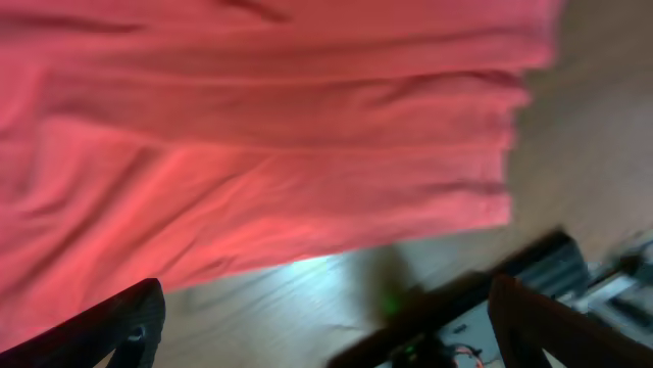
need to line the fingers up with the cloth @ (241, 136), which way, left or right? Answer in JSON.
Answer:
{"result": "left"}
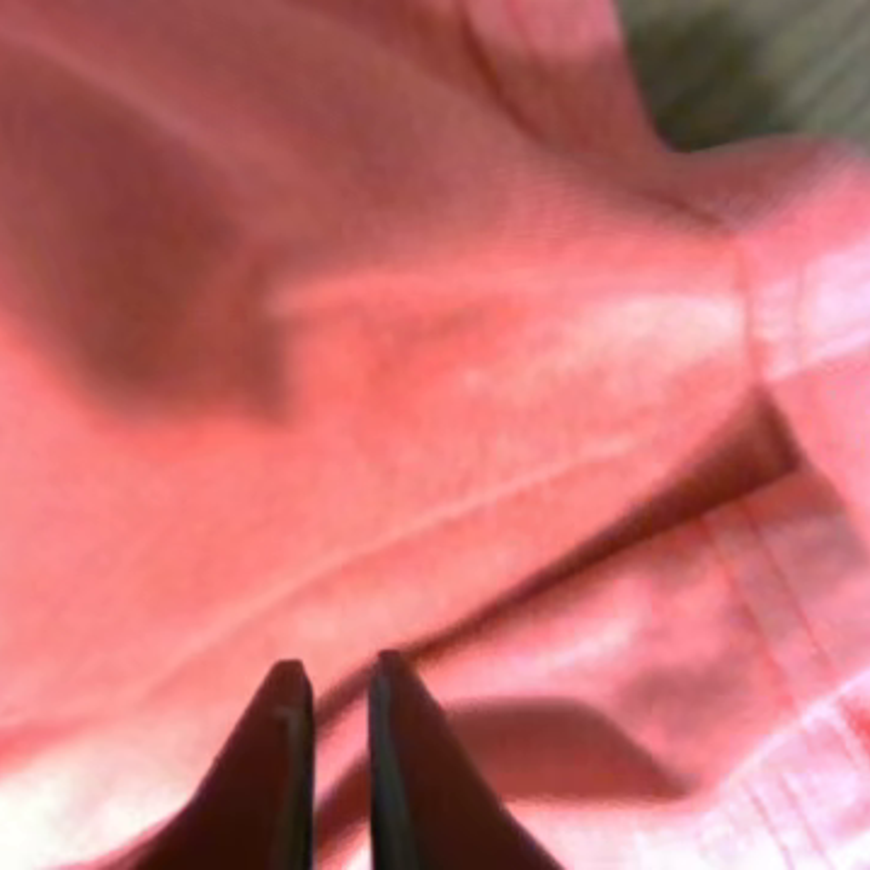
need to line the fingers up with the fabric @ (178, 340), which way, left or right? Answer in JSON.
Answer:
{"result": "left"}
